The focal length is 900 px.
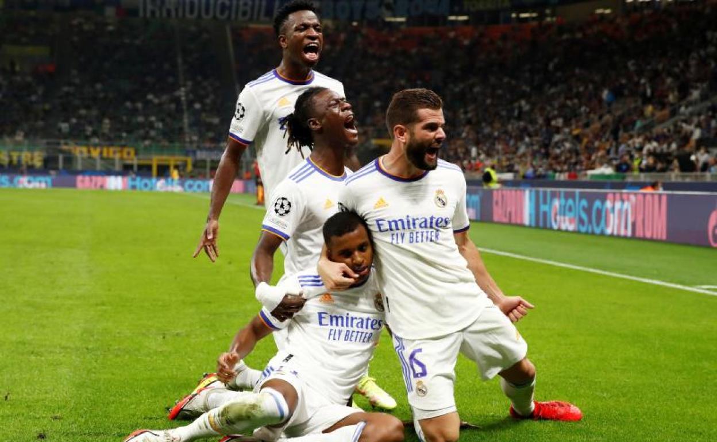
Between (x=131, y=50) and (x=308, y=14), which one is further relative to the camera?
(x=131, y=50)

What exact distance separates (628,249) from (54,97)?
5038 cm

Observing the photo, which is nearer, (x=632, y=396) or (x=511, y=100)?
(x=632, y=396)

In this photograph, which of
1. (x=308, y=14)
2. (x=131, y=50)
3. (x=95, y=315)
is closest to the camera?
(x=308, y=14)

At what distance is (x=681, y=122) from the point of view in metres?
33.7

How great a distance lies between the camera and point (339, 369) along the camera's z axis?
468cm

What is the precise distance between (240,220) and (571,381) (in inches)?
809

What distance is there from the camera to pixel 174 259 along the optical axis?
15.2 meters

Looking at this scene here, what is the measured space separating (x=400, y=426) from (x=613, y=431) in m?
1.55

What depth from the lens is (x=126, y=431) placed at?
508 centimetres

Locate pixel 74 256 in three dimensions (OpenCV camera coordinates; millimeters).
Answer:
(-4842, 602, 15320)

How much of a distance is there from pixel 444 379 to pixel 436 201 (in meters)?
0.94

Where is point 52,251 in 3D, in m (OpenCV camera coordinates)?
(-5.47, 0.54, 16.08)

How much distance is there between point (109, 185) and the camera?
176 ft

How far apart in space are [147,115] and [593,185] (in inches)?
1562

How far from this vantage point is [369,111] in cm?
5869

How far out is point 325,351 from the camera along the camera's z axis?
471cm

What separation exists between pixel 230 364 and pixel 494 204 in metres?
23.6

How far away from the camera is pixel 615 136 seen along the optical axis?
3681 centimetres

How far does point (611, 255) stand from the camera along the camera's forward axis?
16.5 metres

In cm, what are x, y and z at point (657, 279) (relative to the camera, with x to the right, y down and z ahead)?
(431, 85, 1295)

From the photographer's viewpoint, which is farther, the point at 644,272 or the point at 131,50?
the point at 131,50

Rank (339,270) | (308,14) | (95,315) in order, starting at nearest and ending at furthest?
1. (339,270)
2. (308,14)
3. (95,315)
